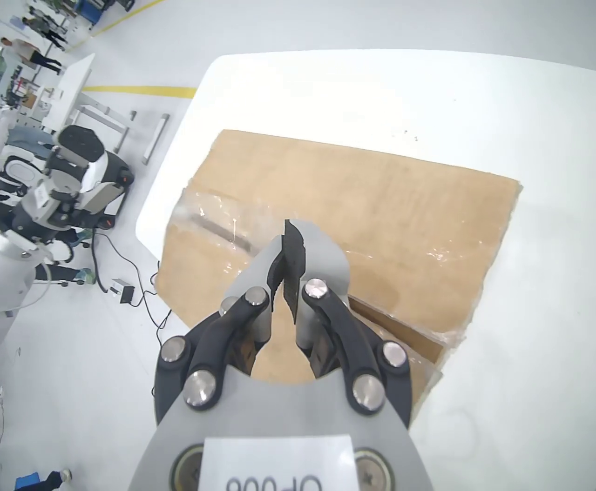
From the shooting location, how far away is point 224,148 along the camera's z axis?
276 millimetres

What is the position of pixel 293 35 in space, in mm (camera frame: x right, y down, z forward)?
(17, -1278, 1345)

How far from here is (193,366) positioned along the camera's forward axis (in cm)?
6.1

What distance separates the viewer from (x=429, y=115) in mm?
320

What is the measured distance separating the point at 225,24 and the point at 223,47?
0.271 metres

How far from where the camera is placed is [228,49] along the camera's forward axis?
1.637 meters

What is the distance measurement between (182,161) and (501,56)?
0.681 meters

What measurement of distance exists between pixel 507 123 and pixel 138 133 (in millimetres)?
2551

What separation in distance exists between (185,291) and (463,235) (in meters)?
0.279

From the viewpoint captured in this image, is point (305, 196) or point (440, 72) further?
point (440, 72)

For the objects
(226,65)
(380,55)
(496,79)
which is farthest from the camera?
(226,65)

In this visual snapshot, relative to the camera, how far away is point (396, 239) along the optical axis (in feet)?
0.515

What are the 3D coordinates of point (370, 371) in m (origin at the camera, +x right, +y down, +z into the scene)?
(0.022, 0.038, 0.060)

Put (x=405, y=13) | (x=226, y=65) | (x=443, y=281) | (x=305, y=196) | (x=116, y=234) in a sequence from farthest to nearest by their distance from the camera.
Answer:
(x=116, y=234) > (x=405, y=13) > (x=226, y=65) > (x=305, y=196) > (x=443, y=281)

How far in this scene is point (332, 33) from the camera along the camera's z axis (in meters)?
1.200

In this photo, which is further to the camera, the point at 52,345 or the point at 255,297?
the point at 52,345

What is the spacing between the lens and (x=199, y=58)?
70.78 inches

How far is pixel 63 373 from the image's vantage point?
6.271 ft

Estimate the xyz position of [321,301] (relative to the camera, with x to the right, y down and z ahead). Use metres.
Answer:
(0.011, 0.024, 0.081)

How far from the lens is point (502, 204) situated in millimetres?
131

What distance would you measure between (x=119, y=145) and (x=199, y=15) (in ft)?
4.820

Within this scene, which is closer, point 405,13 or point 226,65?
point 226,65

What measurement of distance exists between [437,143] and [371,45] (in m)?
1.151
